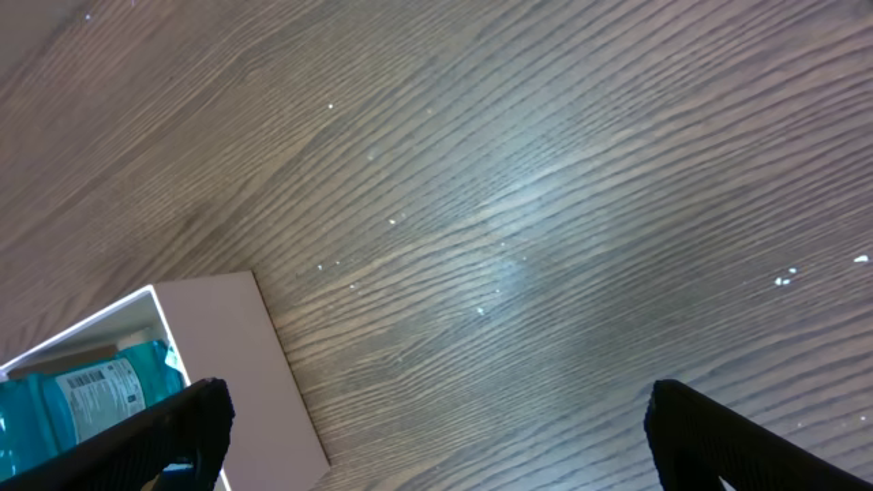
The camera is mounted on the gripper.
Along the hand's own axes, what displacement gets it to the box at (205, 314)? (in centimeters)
16.9 cm to the left / 11.1 cm down / 20.1 cm forward.
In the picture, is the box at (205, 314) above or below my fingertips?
Above.
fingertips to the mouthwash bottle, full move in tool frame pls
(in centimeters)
27.5 cm to the left / 17.3 cm down / 17.1 cm forward.
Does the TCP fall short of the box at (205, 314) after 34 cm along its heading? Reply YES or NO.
NO.
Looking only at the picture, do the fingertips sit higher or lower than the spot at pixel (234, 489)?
Higher.
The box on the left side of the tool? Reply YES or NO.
YES.
